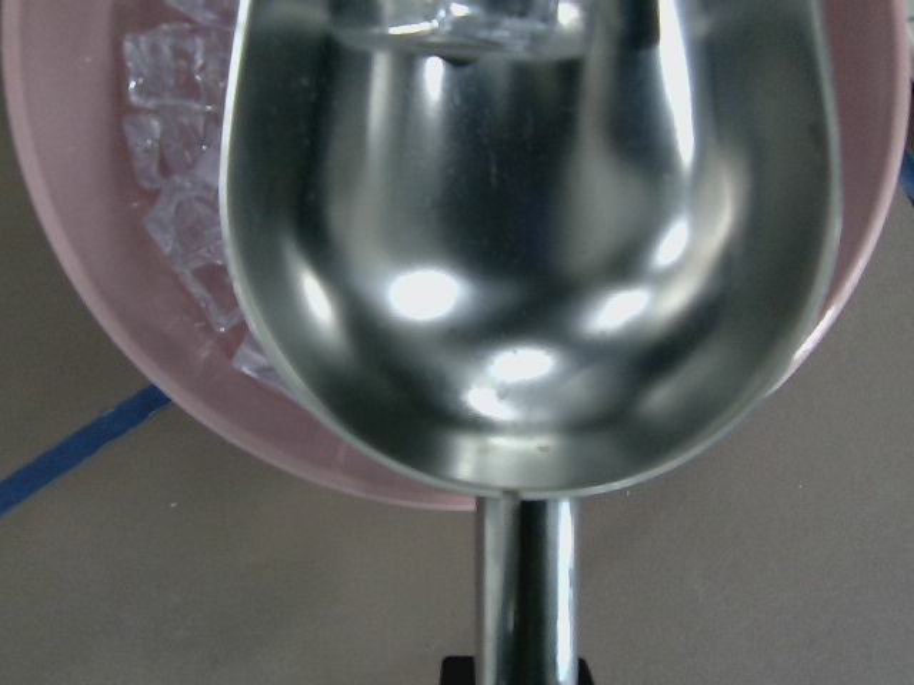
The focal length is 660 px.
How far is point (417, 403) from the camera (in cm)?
11.6
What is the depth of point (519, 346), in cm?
12.1
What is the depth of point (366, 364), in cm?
11.7
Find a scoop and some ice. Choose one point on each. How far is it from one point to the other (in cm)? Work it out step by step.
Scoop: at (531, 260), depth ≈ 12.4 cm
Ice: at (176, 60), depth ≈ 17.3 cm
Difference in the image plane ≈ 10.5 cm
Depth difference = 17.3 - 12.4 = 4.9 cm
Total distance = √(difference in the image plane² + depth difference²) = √(10.5² + 4.9²) = 11.6 cm
